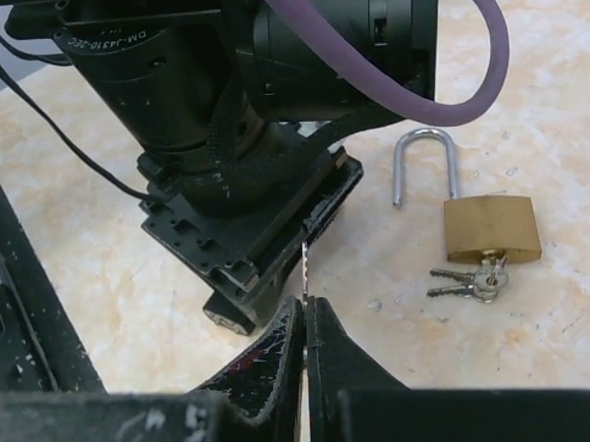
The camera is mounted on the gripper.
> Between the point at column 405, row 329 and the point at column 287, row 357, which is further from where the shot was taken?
the point at column 405, row 329
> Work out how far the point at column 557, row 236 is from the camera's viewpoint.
30.0cm
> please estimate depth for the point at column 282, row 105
15.6cm
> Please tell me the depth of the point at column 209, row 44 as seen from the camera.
16.3cm
